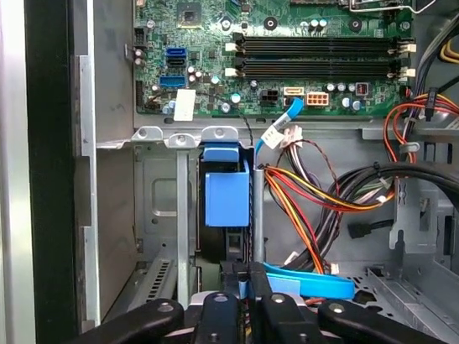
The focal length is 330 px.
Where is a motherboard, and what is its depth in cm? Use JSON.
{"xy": [245, 23], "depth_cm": 29.1}
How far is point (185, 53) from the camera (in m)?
0.285
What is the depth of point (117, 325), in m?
0.092
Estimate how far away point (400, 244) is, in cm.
26.7
